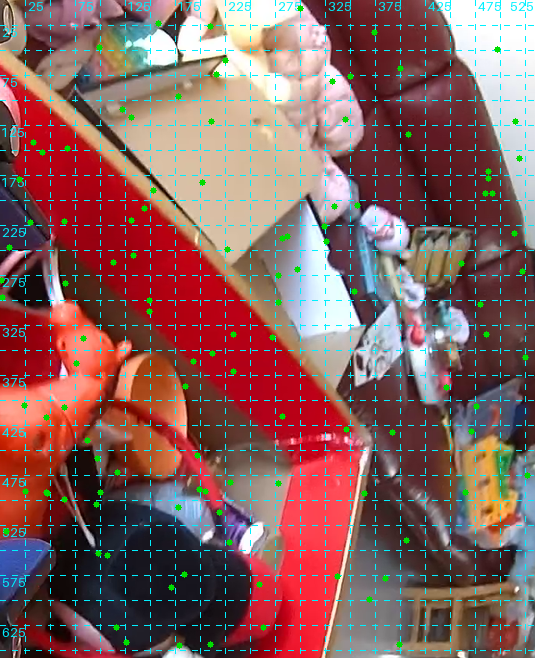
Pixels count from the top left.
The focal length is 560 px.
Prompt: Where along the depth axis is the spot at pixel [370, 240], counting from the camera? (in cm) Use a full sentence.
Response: From the viewpoint of this photo, the spot at pixel [370, 240] is 145.8 cm away.

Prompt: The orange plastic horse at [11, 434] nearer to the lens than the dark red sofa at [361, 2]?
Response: Yes.

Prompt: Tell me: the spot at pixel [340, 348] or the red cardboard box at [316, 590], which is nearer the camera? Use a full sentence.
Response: Between the red cardboard box at [316, 590] and the spot at pixel [340, 348], the nearer to the camera turns out to be the red cardboard box at [316, 590].

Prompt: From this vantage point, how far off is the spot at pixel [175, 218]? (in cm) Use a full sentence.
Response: The spot at pixel [175, 218] sits 31.9 cm from the camera.

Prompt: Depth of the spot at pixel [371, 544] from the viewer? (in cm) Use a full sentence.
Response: The camera's distance to the spot at pixel [371, 544] comes out to 228.4 cm.

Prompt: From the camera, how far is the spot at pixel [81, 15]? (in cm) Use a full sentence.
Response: The depth at the spot at pixel [81, 15] is 59.3 cm.

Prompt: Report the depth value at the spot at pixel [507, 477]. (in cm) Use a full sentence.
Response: The camera's distance to the spot at pixel [507, 477] comes out to 200.1 cm.

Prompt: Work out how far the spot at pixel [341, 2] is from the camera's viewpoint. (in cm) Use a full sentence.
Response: From the lens, the spot at pixel [341, 2] is about 114.3 cm away.

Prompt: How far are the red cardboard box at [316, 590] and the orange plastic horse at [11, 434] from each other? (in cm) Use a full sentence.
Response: The red cardboard box at [316, 590] and the orange plastic horse at [11, 434] are 28.5 cm apart.

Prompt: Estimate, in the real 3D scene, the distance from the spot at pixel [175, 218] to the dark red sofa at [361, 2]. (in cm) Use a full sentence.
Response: From the spot at pixel [175, 218] to the dark red sofa at [361, 2] it is 112.8 cm.

